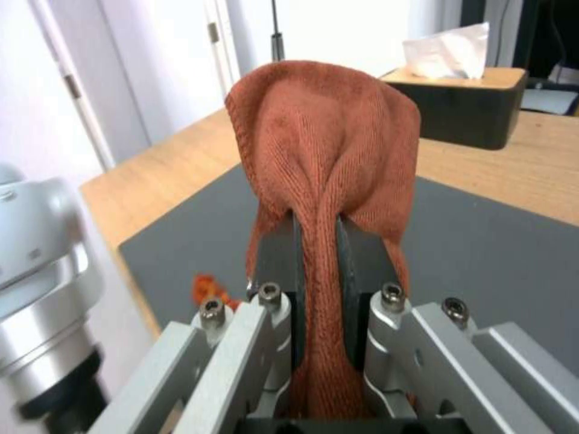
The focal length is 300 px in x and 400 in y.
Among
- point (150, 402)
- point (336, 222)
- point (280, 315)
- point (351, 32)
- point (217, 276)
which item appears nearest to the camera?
point (150, 402)

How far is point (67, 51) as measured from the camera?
71.6cm

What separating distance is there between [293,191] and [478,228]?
342mm

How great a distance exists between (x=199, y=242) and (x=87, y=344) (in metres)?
0.19

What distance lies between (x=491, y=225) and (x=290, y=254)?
37.2 cm

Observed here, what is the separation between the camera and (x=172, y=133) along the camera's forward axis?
949mm

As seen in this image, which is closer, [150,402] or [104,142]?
[150,402]

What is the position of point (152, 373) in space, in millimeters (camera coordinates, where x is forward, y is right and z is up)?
(67, -31, -26)

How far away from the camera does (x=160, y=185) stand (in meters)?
0.66

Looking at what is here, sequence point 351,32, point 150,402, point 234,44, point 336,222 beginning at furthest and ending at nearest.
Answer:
point 234,44 → point 351,32 → point 336,222 → point 150,402

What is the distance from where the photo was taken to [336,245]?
119 mm

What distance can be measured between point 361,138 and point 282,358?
93 mm

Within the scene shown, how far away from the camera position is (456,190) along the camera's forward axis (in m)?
0.43

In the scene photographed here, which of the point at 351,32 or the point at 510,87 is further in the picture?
the point at 351,32

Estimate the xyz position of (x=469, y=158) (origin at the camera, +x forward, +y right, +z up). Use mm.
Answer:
(491, 301, 77)

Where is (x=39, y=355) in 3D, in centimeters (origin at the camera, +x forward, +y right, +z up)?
(28.1, -24.1, -9.8)

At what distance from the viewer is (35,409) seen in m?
0.28

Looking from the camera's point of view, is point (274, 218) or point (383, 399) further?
point (274, 218)

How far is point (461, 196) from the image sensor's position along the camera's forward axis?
424 millimetres

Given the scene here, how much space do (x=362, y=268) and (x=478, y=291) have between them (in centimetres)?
28.1

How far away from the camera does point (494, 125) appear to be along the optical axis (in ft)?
1.57

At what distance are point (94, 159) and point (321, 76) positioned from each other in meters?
0.85

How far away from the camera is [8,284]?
26.7 centimetres
